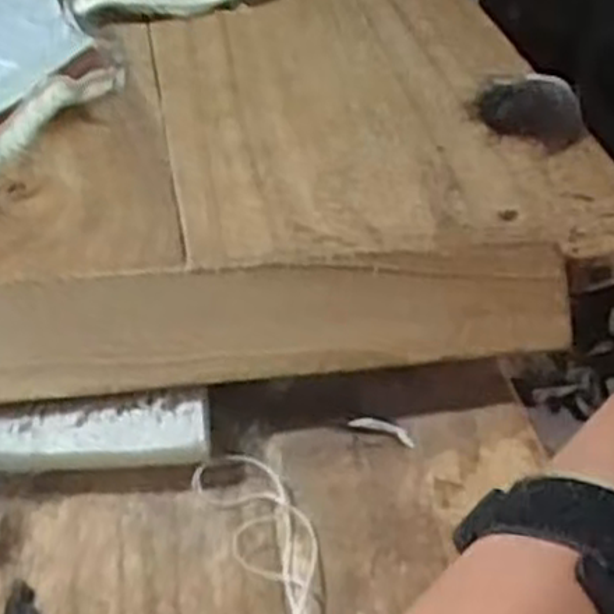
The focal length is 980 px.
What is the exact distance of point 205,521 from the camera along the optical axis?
355 mm

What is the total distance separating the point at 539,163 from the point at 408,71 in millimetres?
111

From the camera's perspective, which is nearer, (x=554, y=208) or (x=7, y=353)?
(x=7, y=353)

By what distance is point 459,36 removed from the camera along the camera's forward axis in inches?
21.90

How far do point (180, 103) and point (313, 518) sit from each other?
0.247 metres

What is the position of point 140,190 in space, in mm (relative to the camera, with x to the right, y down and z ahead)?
(-77, -54, 448)

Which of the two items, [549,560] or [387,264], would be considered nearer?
[549,560]

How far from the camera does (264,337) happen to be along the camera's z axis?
1.220 feet

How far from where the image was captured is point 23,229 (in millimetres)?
424

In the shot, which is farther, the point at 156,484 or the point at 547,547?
the point at 156,484

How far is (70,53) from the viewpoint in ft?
1.735

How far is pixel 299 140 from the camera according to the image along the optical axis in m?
0.481

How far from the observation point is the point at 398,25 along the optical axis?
1.878 ft

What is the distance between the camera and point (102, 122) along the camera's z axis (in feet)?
1.636

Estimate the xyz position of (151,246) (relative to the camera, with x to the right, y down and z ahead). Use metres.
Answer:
(-0.066, -0.026, 0.411)

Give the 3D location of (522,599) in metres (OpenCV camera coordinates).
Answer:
(0.053, 0.072, 0.248)

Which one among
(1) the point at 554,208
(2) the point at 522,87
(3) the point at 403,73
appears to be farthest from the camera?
(3) the point at 403,73

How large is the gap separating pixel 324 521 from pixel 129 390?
0.087m

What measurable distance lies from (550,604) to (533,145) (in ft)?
0.869

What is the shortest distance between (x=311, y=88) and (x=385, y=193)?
4.23 inches

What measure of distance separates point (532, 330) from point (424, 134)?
0.135 metres

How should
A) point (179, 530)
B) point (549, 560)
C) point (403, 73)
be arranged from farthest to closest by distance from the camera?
point (403, 73), point (179, 530), point (549, 560)

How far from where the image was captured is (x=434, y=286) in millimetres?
382
